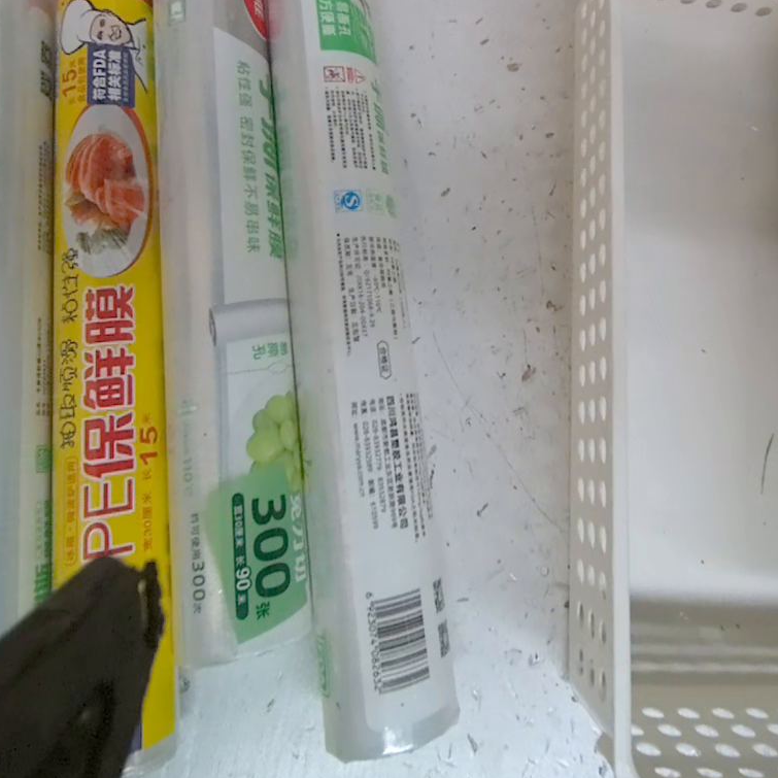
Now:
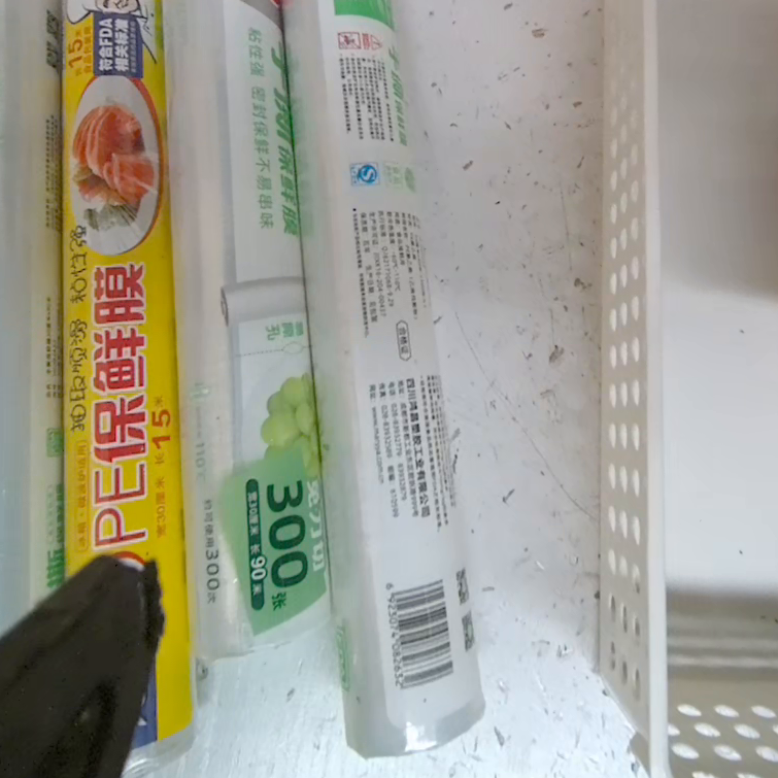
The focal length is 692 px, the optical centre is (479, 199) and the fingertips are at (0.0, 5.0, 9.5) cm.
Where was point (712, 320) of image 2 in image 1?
[674, 341]
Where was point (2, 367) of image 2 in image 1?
out of view
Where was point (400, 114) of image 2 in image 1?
[382, 144]
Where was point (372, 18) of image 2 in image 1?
[356, 52]
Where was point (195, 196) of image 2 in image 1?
[184, 221]
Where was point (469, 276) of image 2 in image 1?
[446, 299]
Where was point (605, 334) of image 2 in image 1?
[575, 354]
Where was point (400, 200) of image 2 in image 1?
[381, 226]
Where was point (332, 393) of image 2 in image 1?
[315, 410]
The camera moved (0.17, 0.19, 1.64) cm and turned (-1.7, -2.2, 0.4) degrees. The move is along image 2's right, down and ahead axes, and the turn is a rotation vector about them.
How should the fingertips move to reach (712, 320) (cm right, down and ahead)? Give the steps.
Same point in image 1: (674, 341)
Lens distortion: small
With the camera's turn undone = (674, 341) rotated by (1.7, 2.2, -0.4) degrees = (703, 320)
Parallax in x = 703 - 712 = -9 px, too small to triangulate
Estimated depth ≈ 32.4 cm
Right of the camera ≈ 10.9 cm
Down from the camera ≈ 5.3 cm
Offset = (right, down, depth) - fingertips = (10.9, 5.3, 32.4) - (0.0, 5.0, 9.5) = (10.9, 0.3, 22.9) cm
If I closed now, would that point be between the fingertips? no
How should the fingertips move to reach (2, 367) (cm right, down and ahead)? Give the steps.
Same point in image 1: out of view, so can't triangulate
Estimated depth ≈ 23.8 cm
Right of the camera ≈ -16.4 cm
Down from the camera ≈ 5.4 cm
Offset = (right, down, depth) - fingertips = (-16.4, 5.4, 23.8) - (0.0, 5.0, 9.5) = (-16.4, 0.4, 14.3) cm
If I closed now, would that point be between the fingertips? no
